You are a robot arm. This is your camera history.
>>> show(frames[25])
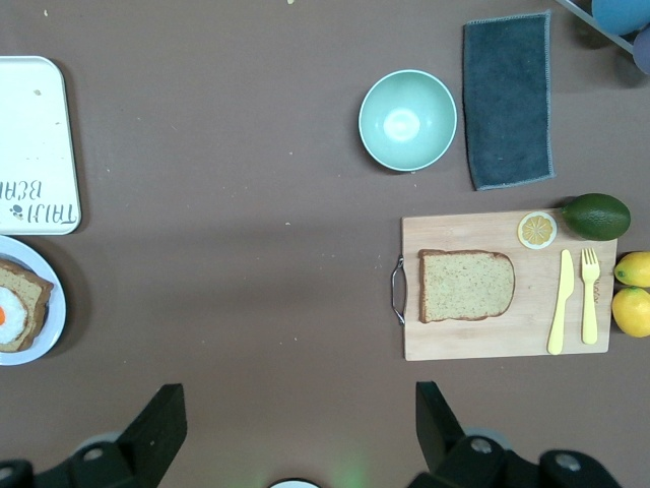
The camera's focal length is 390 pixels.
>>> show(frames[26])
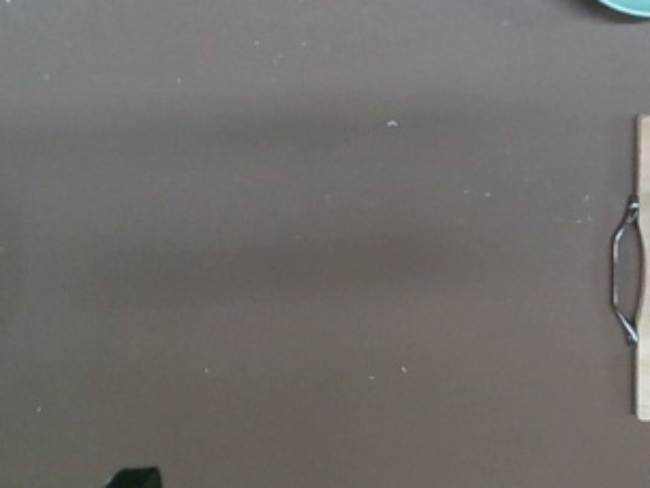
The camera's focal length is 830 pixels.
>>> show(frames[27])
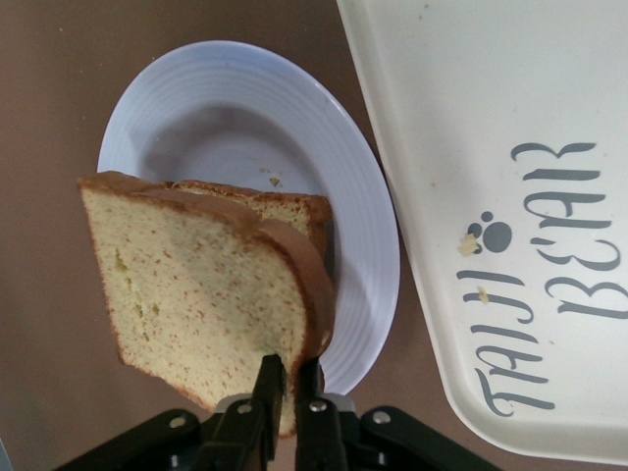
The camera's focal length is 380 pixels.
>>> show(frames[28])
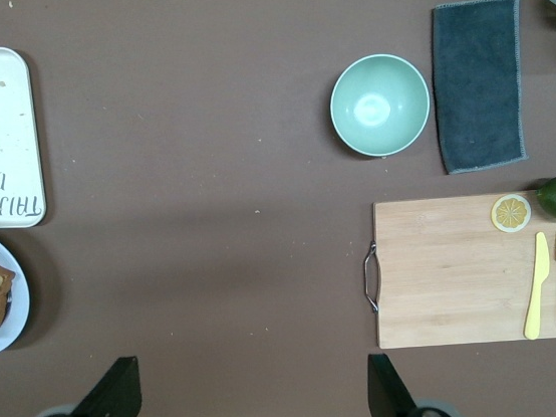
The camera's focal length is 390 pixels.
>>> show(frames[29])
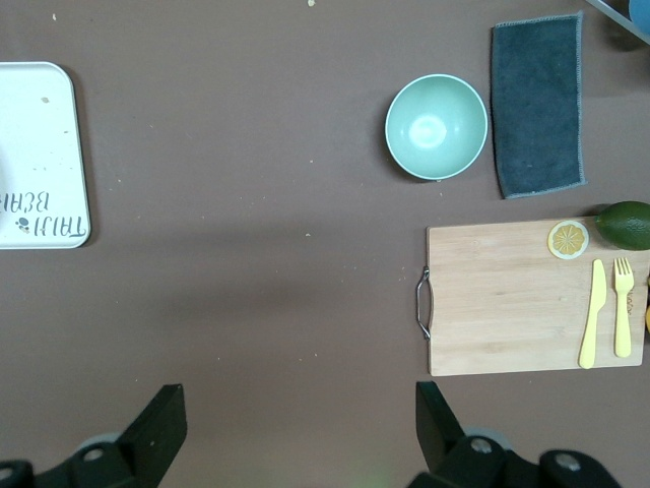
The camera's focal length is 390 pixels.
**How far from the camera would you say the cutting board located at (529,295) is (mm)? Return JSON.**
{"estimate_mm": 594}

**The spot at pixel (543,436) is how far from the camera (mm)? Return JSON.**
{"estimate_mm": 642}

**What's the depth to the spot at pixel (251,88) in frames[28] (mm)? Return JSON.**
{"estimate_mm": 577}

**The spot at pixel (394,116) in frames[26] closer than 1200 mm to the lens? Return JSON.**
{"estimate": true}

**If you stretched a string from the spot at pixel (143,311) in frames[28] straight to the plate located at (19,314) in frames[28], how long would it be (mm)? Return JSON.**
{"estimate_mm": 189}

